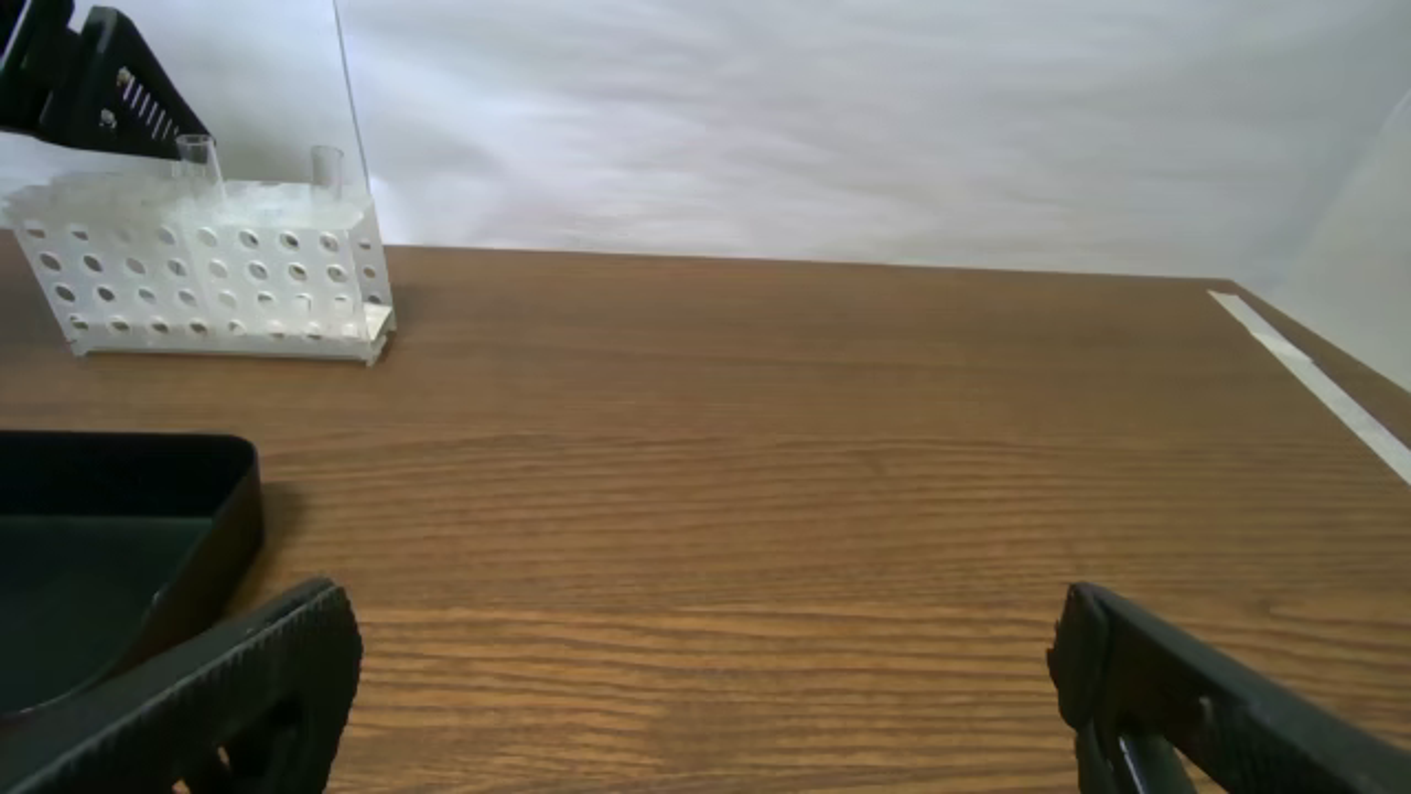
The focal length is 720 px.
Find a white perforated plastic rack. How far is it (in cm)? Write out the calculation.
Pixel: (192, 263)
Opposite edges: (197, 351), (203, 137)
Apparent size = √((203 - 197)² + (351 - 137)²) = 214 px
Actual size ≈ 12.6 cm
Depth = focal length · actual size / apparent size = 720 · 12.6 / 214 = 42.4 cm
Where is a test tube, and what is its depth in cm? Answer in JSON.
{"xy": [325, 155], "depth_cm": 54.6}
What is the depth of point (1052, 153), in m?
0.596
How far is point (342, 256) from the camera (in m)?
0.413
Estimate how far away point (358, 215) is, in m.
0.421
